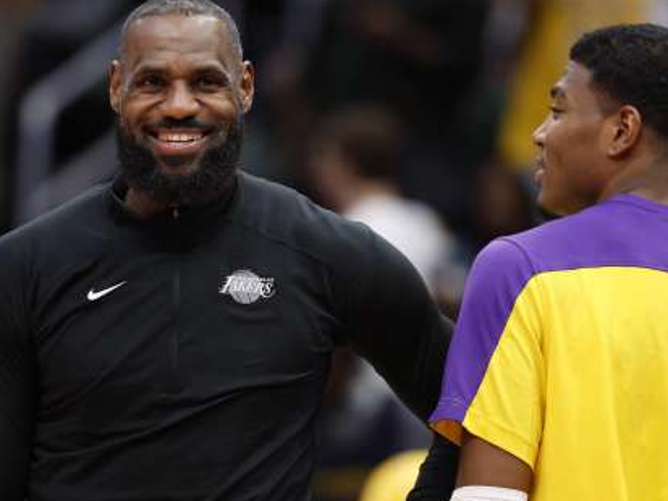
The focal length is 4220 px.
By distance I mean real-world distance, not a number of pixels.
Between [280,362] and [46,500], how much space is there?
591mm

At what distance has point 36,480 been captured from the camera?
905 centimetres

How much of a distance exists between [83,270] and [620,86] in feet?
4.01

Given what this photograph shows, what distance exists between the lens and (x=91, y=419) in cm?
897

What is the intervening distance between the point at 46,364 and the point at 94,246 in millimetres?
311

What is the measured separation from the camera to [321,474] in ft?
53.7

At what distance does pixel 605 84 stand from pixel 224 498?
1220mm

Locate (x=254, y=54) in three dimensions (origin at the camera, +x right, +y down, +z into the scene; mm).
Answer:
(-463, -1147, 24661)

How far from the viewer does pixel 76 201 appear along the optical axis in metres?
9.43

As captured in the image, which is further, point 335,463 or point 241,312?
point 335,463

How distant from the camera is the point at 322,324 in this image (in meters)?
9.27

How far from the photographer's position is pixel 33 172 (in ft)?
73.3

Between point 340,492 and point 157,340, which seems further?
point 340,492

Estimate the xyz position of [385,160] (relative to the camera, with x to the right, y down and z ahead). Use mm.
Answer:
(225, -391, 18389)

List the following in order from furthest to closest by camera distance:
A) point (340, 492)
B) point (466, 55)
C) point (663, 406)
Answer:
point (466, 55) > point (340, 492) > point (663, 406)

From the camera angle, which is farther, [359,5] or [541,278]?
[359,5]

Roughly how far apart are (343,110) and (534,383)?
1164cm

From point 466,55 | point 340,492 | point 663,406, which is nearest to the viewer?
point 663,406

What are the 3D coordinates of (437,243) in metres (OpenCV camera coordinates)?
(0.44, -0.03, 18.06)

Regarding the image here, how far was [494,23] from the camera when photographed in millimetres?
21681

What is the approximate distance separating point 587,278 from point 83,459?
114 cm

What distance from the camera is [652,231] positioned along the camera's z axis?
29.7 feet

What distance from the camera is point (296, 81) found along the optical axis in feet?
73.5
